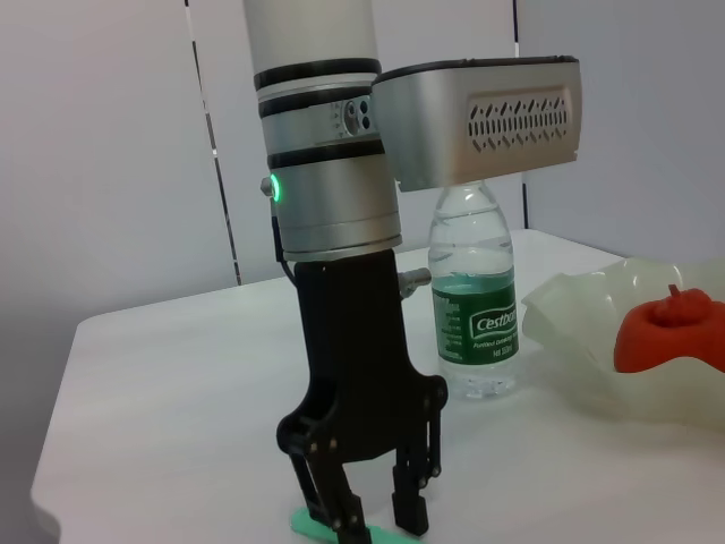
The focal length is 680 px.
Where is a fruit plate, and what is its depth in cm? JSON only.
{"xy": [574, 312], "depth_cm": 55.2}
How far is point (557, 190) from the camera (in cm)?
89.4
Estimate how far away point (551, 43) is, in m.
0.844
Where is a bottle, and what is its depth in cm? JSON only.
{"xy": [471, 249], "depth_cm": 47.6}
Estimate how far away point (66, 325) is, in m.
0.860
